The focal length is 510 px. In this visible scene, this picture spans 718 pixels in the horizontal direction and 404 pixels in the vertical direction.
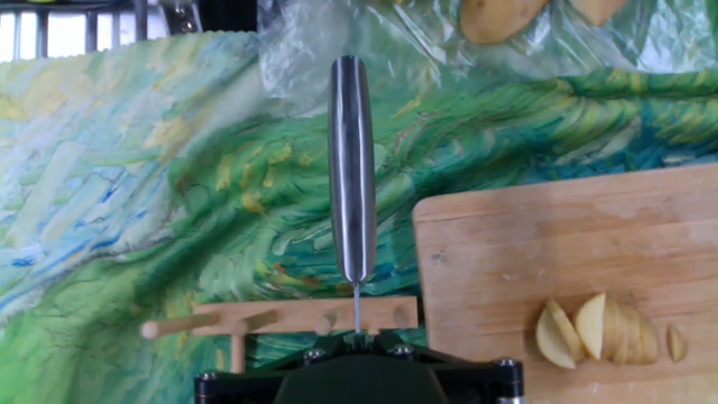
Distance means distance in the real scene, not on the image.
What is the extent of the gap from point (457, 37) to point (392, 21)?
52 mm

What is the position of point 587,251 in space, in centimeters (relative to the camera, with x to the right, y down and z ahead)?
(15.2, 2.9, 34.6)

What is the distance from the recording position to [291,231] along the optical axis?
37.7cm

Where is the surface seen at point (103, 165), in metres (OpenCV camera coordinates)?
(-0.201, -0.034, 0.393)

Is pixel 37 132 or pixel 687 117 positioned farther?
pixel 37 132

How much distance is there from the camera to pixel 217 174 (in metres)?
0.38

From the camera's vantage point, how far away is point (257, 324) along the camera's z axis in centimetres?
35.0

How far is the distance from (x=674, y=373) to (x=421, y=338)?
167 millimetres

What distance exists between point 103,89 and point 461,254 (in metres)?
0.30

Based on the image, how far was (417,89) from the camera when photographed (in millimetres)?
388

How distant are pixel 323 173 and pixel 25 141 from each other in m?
0.24

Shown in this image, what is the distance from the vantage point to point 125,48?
404 millimetres

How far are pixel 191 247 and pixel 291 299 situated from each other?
0.08m

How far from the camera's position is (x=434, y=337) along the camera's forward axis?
348 millimetres

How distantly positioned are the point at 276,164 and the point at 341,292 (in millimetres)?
108

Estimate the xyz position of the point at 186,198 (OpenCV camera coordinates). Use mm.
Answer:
(-132, -9, 378)

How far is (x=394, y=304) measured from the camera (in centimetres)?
35.4

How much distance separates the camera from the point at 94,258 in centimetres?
37.1

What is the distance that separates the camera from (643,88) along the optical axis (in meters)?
0.38

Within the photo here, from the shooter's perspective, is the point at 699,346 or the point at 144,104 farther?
the point at 144,104

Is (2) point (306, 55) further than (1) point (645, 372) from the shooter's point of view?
Yes
